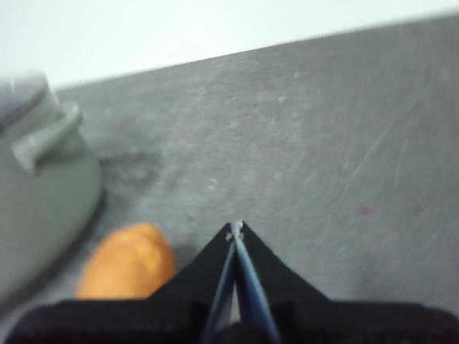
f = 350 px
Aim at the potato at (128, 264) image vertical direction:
Down.
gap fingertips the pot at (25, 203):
9 inches.
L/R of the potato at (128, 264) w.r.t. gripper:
Left.
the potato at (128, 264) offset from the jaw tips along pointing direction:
3 inches.
